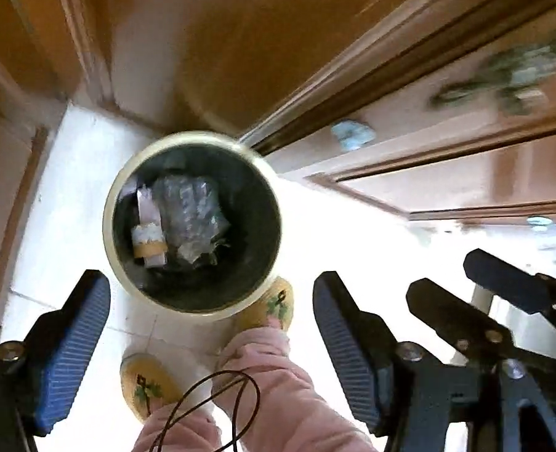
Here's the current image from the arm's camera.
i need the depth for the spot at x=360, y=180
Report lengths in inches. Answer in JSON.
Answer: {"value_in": 25.0}
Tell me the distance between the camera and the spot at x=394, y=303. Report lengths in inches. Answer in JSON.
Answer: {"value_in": 36.8}
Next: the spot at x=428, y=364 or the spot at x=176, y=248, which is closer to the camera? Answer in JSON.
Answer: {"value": "spot at x=428, y=364"}
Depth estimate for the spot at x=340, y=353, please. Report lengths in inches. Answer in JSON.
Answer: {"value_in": 4.1}
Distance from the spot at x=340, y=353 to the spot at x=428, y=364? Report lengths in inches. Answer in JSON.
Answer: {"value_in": 1.1}
